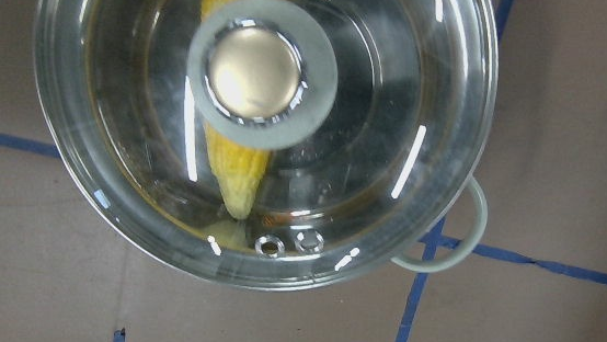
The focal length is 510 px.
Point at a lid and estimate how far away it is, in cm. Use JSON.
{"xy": [362, 113], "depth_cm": 37.6}
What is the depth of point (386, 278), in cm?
45.9
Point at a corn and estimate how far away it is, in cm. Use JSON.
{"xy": [240, 168], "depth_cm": 31.3}
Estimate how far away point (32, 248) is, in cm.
44.3
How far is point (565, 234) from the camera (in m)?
0.45
